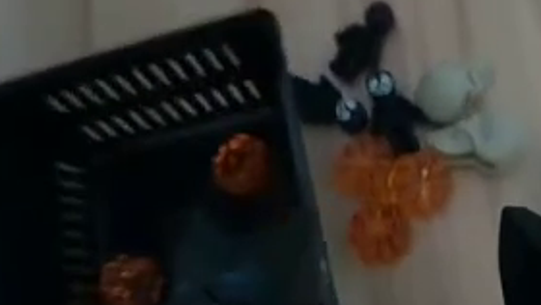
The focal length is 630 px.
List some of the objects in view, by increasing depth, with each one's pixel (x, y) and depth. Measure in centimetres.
white skull: [489, 141], 22.7 cm
orange pumpkin: [379, 236], 23.1 cm
orange pumpkin: [420, 184], 23.1 cm
white skull: [453, 91], 23.4 cm
orange pumpkin: [360, 168], 24.0 cm
black toy with eyes: [395, 118], 24.2 cm
orange pumpkin: [242, 166], 24.4 cm
black toy with eyes: [319, 103], 25.1 cm
black toy with eyes: [360, 47], 25.4 cm

